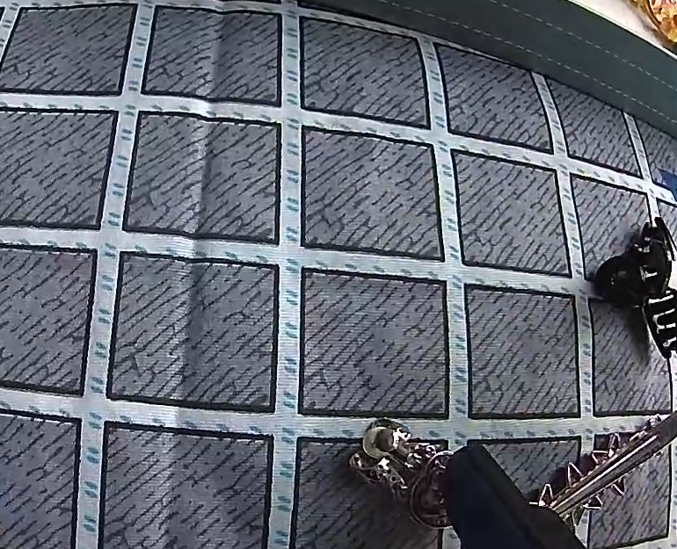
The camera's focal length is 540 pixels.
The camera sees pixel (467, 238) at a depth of 14.3 centimetres.
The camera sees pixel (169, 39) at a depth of 13.7 centimetres.
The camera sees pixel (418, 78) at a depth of 15.3 centimetres.
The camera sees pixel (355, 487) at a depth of 11.7 centimetres.
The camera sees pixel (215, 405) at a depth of 11.4 centimetres.
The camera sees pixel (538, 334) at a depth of 14.1 centimetres.
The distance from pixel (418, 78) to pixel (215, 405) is 10.8 centimetres.
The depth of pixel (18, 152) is 11.7 centimetres.
